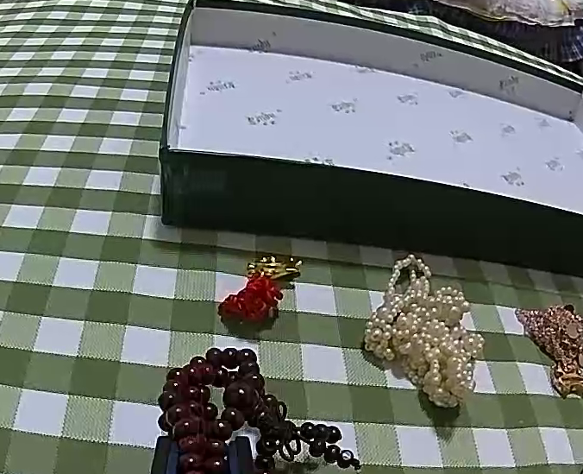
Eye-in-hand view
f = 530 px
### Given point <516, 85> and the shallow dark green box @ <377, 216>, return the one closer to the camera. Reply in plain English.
The shallow dark green box @ <377, 216> sits closer.

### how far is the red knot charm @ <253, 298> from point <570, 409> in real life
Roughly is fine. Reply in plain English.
Looks like 129 mm.

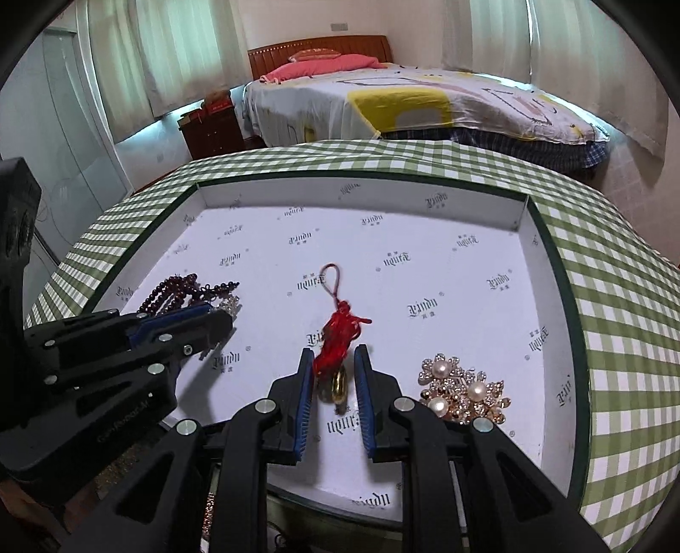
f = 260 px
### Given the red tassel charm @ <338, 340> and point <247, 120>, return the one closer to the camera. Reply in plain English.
The red tassel charm @ <338, 340> sits closer.

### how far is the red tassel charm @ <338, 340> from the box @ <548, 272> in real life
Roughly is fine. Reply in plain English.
Looks like 134 mm.

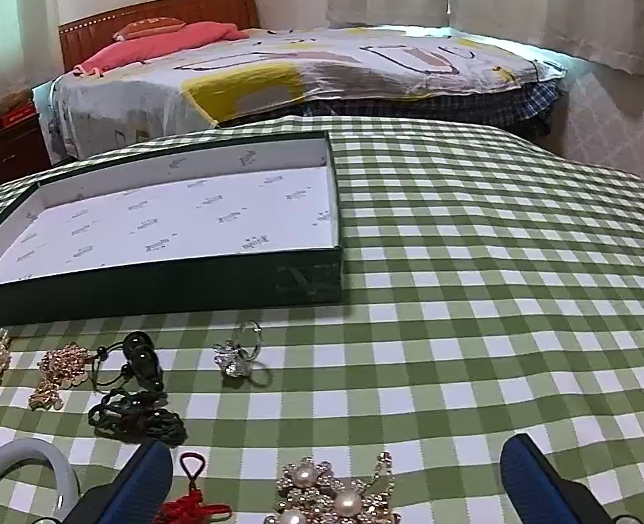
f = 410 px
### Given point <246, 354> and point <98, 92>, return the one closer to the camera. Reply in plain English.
Point <246, 354> sits closer.

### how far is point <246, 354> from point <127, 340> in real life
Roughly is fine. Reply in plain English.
Looks like 65 mm.

